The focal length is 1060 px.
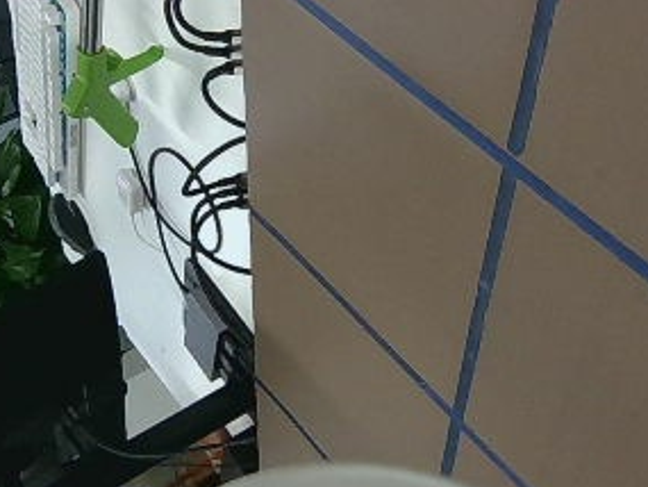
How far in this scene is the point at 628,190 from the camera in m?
0.476

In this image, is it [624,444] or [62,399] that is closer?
[624,444]

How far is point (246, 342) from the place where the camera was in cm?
117.0

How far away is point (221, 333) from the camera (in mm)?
1200

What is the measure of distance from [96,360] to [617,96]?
30.50 inches

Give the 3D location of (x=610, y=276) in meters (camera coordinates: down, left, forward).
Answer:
(0.015, -0.137, 0.516)

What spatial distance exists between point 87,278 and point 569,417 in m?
0.552

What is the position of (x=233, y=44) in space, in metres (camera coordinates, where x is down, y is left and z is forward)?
(-0.152, 0.069, 0.796)

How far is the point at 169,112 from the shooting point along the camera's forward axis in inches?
42.67

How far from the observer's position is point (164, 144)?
44.73 inches

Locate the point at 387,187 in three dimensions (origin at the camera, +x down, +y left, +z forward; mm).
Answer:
(-34, -39, 647)

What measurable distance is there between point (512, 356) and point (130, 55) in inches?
24.98

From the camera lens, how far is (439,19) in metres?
0.525

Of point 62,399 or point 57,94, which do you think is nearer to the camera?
point 62,399

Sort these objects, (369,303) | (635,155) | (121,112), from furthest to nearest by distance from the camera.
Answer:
(121,112), (369,303), (635,155)

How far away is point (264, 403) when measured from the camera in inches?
40.91

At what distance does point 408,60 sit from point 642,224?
156mm

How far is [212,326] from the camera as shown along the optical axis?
4.008ft

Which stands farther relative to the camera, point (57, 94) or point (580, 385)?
point (57, 94)

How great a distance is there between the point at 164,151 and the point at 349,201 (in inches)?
19.46

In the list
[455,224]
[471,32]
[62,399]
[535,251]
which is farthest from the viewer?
[62,399]

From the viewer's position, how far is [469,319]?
644 mm

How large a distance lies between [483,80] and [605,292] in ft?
0.390
